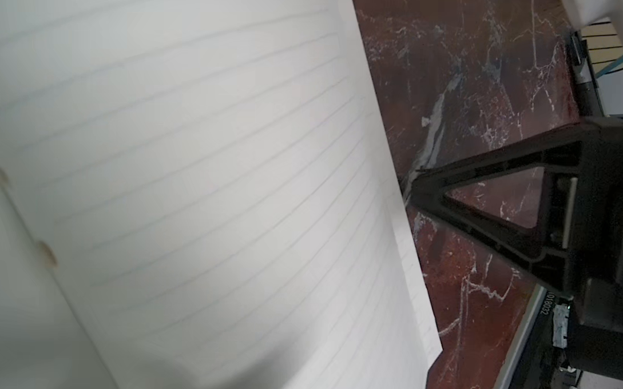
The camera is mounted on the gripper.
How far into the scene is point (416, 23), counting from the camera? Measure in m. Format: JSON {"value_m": 0.221}
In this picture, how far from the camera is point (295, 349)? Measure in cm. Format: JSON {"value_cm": 11.7}
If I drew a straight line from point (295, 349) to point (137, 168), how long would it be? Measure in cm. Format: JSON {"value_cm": 6.8}
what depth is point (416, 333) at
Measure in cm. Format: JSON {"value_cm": 20.7}
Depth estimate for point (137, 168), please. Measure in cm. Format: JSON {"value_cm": 8.6}
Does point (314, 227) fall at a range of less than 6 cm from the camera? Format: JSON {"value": false}
